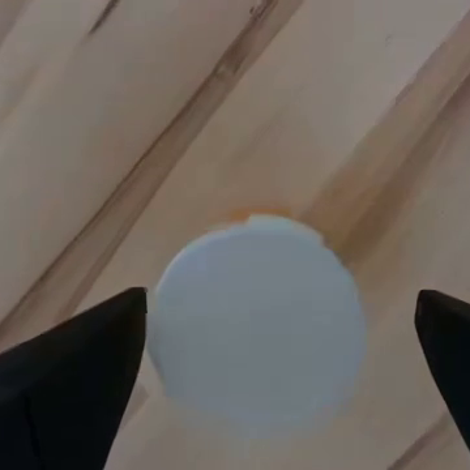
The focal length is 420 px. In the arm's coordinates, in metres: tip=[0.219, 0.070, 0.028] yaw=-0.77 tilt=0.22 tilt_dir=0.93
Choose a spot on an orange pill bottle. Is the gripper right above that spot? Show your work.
Orange pill bottle: at (259, 325)
Where the gripper would land: (291, 312)
Offset right in the picture ≈ -0.008 m
Offset up in the picture ≈ 0.004 m
Picture right, in the arm's axes = (cos(yaw), sin(yaw)) = (cos(-0.77), sin(-0.77)) = (0.718, -0.696)
Picture up, in the arm's axes = (-sin(yaw), cos(yaw)) = (0.696, 0.718)
Move = offset right × picture right + offset up × picture up = -0.008 × (0.718, -0.696) + 0.004 × (0.696, 0.718) = (-0.003, 0.008) m
Target = tip + move = (0.219, 0.070) + (-0.003, 0.008) = (0.216, 0.078) m
Distance to move = √((-0.003)² + 0.008²) = 0.009 m
Lined up (within 0.02 m)? 0.009 < 0.02, so yes
